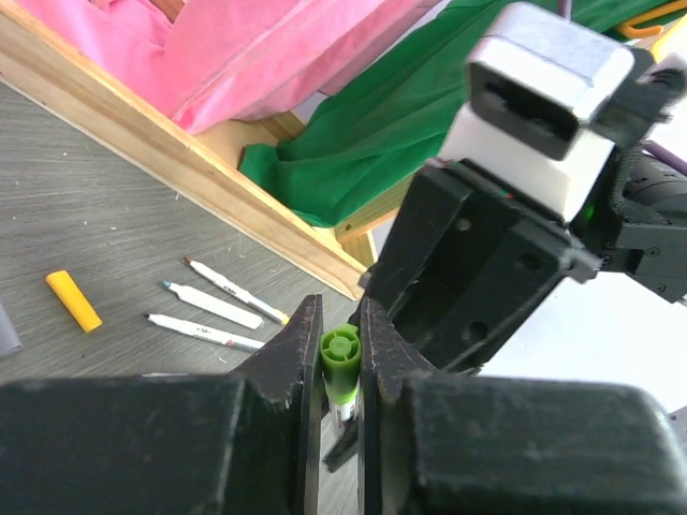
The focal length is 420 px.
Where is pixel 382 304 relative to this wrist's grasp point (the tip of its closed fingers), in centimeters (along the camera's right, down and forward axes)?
(1.8, 0.2, 2.5)

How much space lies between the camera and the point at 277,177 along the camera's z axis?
52.1 cm

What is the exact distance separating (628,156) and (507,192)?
8.6cm

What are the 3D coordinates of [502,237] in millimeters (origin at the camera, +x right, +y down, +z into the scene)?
(58, -8, 154)

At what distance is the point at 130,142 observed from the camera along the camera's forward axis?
34.7 centimetres

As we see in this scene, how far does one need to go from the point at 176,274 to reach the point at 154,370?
0.291 feet

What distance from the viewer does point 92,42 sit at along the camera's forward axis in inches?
13.48

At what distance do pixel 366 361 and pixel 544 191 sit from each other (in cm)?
11.0

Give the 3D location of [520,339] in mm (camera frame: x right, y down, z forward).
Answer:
(300, 137, 714)

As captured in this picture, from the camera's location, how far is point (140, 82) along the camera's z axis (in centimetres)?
37.9

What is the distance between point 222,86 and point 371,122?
0.181m

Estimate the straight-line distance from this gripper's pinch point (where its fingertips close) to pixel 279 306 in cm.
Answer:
32.2

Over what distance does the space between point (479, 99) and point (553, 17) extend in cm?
3.1

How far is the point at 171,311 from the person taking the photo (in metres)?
0.332

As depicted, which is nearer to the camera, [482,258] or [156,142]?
[482,258]

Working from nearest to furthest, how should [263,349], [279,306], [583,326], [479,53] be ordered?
[263,349] < [479,53] < [279,306] < [583,326]

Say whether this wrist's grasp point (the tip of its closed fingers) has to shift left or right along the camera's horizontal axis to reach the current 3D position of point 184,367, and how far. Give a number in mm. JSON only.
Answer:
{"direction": "left", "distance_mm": 119}

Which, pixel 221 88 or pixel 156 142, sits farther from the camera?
pixel 221 88

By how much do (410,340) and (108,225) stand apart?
0.845ft

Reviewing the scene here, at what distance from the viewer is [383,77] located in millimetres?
576

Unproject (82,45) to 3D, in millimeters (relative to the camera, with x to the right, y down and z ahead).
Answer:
(-210, -172, 334)

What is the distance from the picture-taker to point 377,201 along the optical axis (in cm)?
64.8

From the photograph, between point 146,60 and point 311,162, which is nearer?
point 146,60

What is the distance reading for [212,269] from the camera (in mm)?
394

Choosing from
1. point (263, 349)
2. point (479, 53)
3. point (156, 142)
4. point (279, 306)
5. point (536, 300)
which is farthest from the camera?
point (279, 306)

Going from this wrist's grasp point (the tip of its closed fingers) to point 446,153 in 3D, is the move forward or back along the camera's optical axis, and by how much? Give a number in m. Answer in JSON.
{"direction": "forward", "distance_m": 0.026}

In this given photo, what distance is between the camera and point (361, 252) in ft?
2.104
